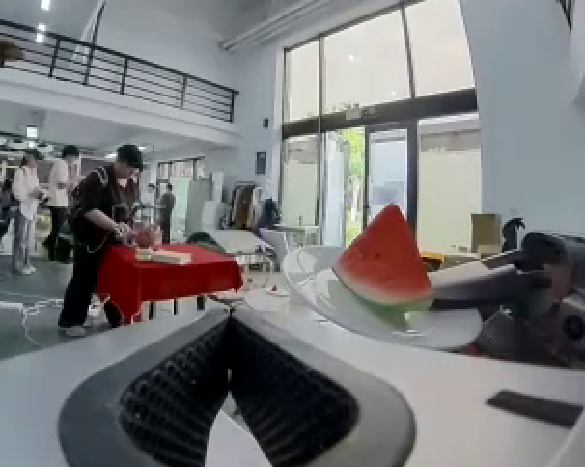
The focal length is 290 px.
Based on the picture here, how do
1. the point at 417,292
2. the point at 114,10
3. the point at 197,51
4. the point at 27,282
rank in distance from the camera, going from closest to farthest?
the point at 417,292, the point at 27,282, the point at 114,10, the point at 197,51

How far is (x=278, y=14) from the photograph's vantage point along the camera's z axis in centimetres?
459.1

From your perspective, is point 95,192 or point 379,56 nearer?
point 95,192

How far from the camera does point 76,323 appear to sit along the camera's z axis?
191.7 centimetres

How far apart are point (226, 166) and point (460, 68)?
4861 mm

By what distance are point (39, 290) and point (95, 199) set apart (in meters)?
1.68

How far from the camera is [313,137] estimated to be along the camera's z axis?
5.29 m

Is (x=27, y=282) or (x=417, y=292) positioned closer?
(x=417, y=292)

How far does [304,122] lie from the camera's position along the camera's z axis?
5334 mm

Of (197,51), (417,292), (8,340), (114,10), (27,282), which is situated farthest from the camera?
(197,51)

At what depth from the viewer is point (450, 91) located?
12.300 feet

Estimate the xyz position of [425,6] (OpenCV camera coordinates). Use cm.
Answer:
(234.6, -343.1, 374.9)

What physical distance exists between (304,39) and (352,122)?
2.20 m

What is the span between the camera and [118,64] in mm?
4044

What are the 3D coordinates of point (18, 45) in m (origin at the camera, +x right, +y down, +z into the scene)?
(-4.661, -3.085, 2.908)

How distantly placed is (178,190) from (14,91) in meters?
4.53

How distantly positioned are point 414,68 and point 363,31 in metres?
1.26

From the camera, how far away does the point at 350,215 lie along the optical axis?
5058mm

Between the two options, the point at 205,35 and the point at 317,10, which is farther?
the point at 205,35

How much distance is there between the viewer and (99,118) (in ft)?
12.73

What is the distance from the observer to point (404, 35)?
13.189ft

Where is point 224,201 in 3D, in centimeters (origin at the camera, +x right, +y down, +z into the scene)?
(-146.4, -67.4, 626.6)

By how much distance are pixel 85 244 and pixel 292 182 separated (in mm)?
4245
